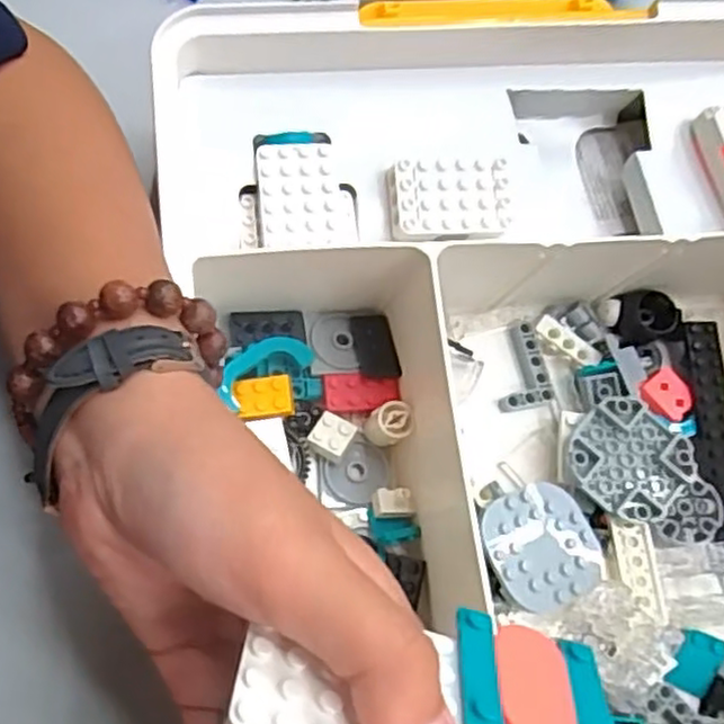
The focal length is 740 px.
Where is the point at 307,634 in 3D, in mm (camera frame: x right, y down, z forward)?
(-12, 54, 147)

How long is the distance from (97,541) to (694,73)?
13.80 inches

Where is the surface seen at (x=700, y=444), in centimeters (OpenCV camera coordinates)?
(14.2, 3.7, 36.6)

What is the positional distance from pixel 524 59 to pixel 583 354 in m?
0.133

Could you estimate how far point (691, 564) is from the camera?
34.0 centimetres

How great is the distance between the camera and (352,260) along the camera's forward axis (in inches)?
11.39

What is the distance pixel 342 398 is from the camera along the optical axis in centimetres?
32.6

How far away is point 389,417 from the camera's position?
0.313 m

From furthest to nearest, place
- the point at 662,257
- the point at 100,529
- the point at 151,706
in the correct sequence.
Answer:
the point at 662,257, the point at 151,706, the point at 100,529

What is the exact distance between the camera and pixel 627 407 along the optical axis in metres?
0.351

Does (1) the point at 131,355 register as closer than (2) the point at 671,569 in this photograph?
Yes

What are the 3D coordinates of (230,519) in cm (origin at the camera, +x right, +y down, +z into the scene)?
(-2.9, 3.3, 15.3)

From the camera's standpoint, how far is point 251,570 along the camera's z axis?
149 mm

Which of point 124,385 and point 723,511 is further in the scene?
point 723,511

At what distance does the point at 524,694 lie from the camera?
16.8 centimetres

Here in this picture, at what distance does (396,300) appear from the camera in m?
0.337

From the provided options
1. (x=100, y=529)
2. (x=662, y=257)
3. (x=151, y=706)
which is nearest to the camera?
(x=100, y=529)

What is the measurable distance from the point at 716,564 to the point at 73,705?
271 mm

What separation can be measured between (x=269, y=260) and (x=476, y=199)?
0.287 ft

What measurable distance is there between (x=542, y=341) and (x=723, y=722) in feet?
0.560

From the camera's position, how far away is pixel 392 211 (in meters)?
0.305

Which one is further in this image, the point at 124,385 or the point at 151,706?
the point at 151,706
